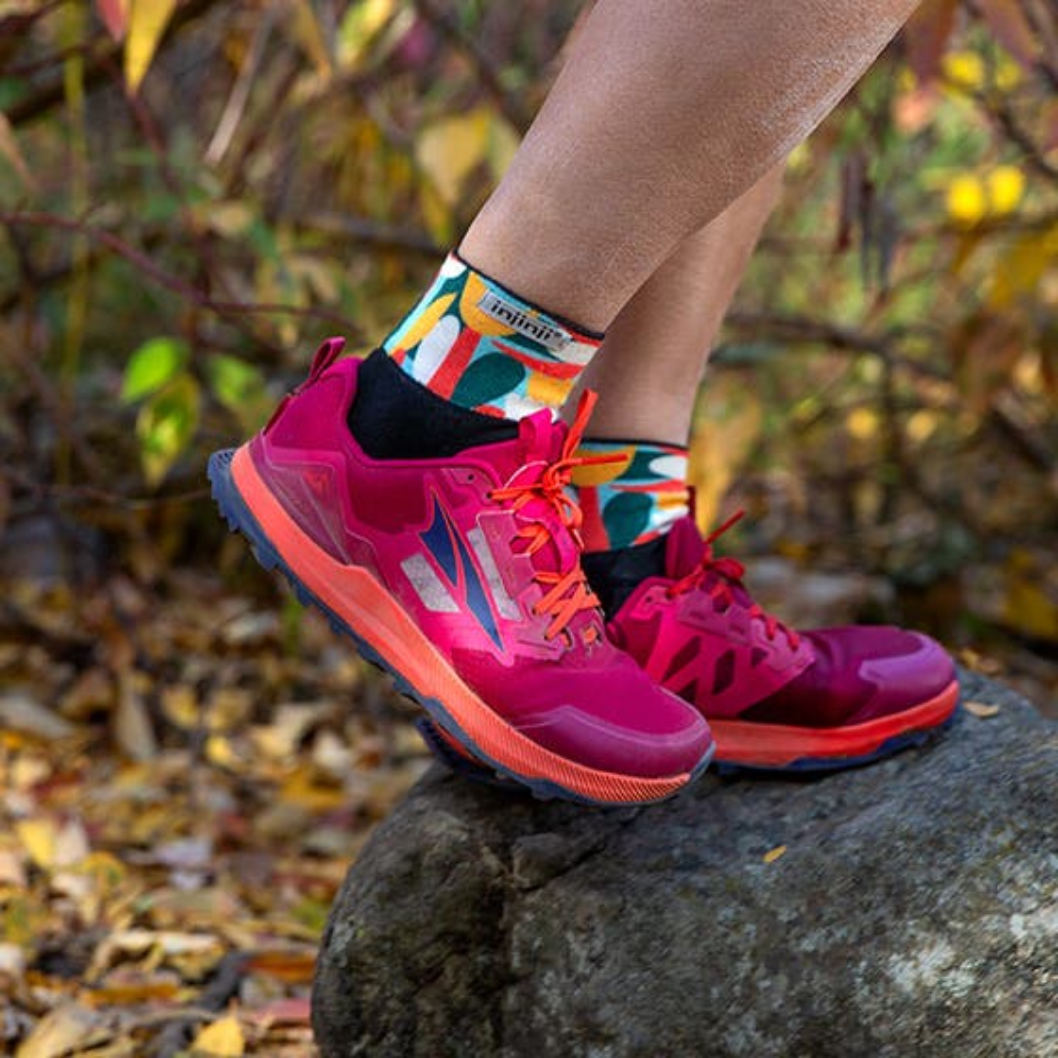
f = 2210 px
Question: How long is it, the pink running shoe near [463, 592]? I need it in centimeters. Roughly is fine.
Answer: 26

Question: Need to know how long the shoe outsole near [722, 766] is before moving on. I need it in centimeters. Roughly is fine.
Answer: 27

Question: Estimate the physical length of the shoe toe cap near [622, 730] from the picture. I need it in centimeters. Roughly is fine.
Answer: 9

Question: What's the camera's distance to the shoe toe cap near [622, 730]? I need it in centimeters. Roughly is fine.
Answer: 104

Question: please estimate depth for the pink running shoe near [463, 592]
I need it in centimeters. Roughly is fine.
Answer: 106

